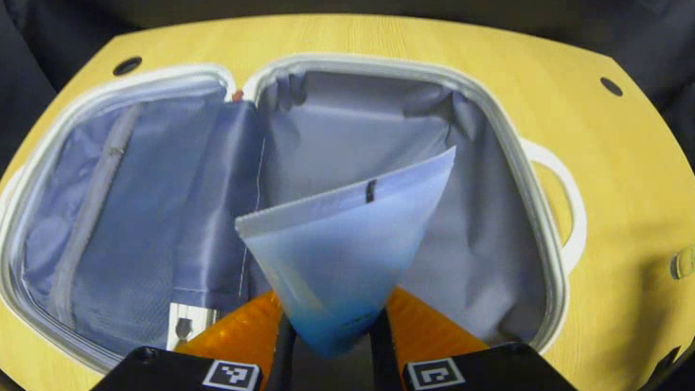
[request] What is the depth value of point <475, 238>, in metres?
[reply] 0.21 metres.
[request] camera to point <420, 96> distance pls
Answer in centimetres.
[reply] 26 centimetres.
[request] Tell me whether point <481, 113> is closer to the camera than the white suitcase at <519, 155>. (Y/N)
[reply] N.
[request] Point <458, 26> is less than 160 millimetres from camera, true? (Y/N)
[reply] N.
